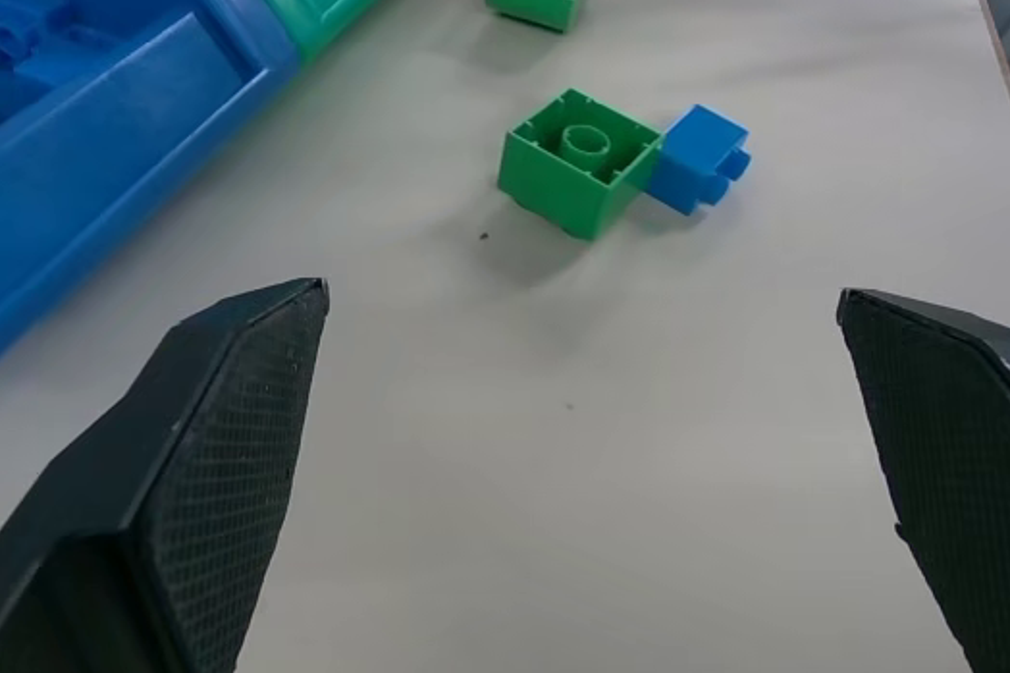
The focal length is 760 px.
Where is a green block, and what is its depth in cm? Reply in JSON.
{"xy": [577, 162], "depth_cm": 20.1}
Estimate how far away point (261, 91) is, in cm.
18.4
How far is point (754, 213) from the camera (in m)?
0.226
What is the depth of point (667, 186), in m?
0.218
